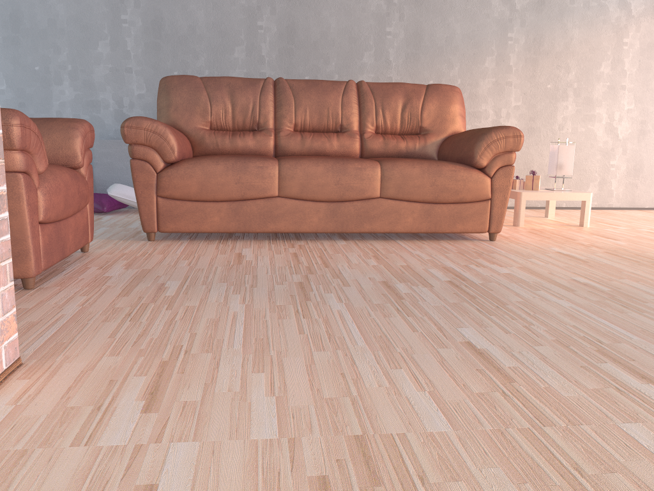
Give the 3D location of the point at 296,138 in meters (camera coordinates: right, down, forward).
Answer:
(-0.20, -0.68, 3.61)

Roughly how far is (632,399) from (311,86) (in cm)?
297

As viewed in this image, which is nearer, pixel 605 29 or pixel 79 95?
pixel 79 95

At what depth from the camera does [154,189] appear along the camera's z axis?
297 centimetres

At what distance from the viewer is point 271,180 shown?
9.93 ft

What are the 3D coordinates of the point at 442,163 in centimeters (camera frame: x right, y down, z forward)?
(65, -45, 316)

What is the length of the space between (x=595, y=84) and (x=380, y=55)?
193 centimetres

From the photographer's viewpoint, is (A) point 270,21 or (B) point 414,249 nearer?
(B) point 414,249

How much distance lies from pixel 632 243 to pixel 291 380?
2743 mm

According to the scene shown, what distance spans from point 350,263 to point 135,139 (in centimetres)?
130

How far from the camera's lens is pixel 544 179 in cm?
505

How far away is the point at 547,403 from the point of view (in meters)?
1.20

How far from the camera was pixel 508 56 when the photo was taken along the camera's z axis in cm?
482

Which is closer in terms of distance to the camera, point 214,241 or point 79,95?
point 214,241

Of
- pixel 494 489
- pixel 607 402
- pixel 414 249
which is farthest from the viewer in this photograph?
pixel 414 249

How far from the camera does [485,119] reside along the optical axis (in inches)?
193

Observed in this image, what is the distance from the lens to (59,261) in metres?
2.48

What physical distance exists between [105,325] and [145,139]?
4.97 ft

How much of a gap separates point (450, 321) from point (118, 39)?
382 cm

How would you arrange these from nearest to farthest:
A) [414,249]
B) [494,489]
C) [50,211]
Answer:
[494,489] < [50,211] < [414,249]

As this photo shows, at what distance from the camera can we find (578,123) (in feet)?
16.4

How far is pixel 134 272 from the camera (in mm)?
2318

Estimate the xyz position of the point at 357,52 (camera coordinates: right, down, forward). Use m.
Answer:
(0.26, -1.59, 4.67)
